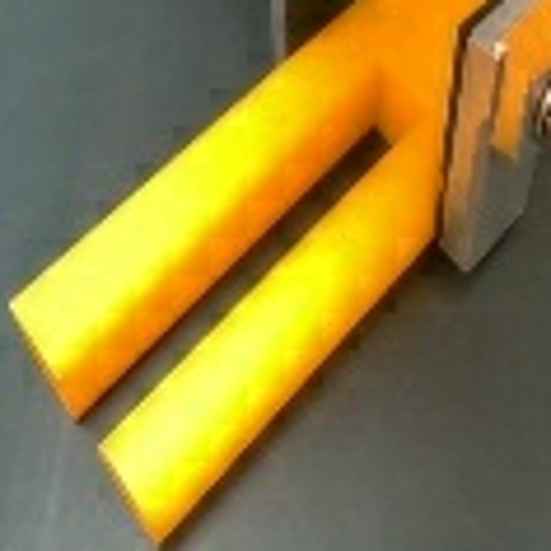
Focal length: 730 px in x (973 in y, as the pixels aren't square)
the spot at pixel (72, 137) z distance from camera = 0.159 m
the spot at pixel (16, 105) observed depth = 0.164 m
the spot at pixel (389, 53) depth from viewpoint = 0.153 m
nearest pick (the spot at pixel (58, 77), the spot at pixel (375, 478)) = the spot at pixel (375, 478)
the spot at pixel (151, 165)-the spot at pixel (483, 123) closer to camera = the spot at pixel (483, 123)
